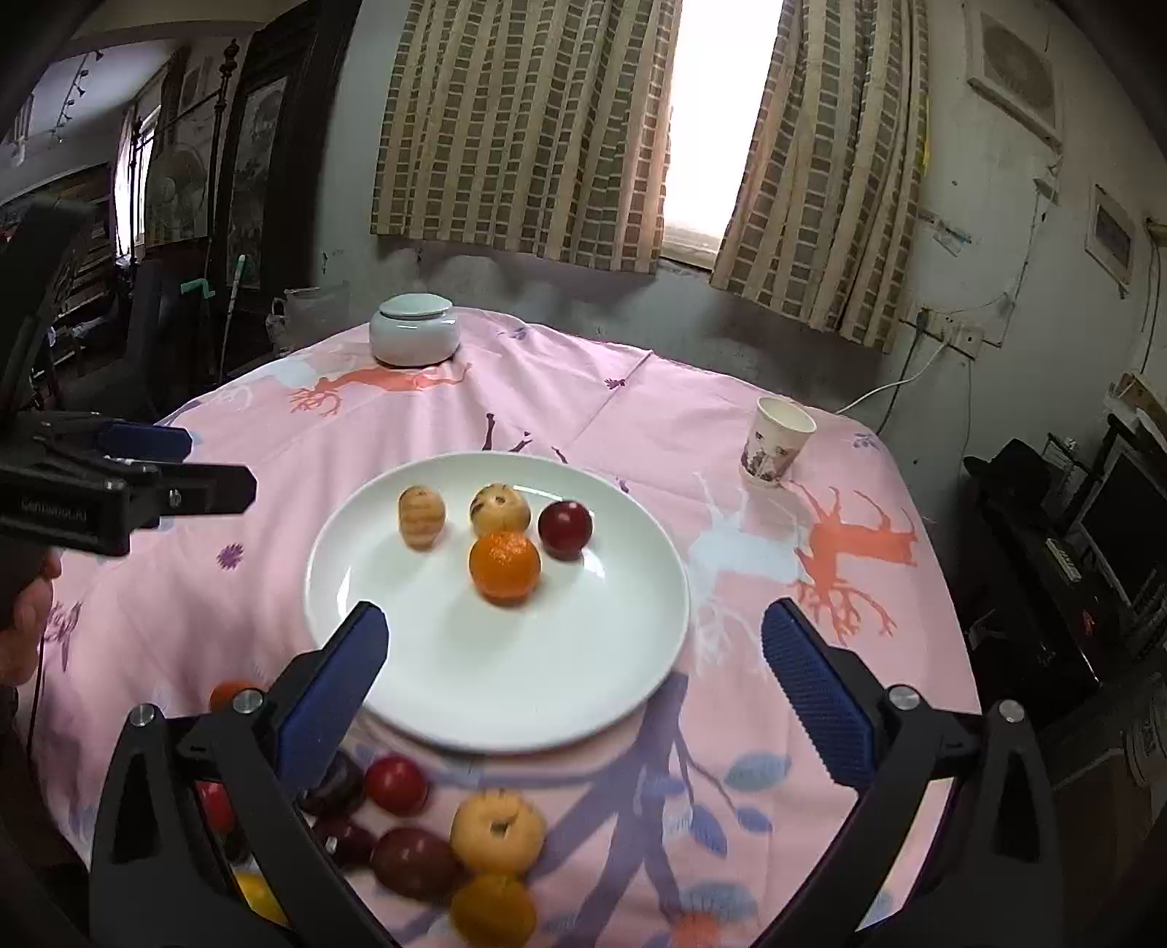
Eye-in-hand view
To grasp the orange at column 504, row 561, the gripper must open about 5 centimeters.
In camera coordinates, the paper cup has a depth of 43 centimeters.
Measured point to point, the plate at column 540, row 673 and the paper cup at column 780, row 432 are 33 centimeters apart.
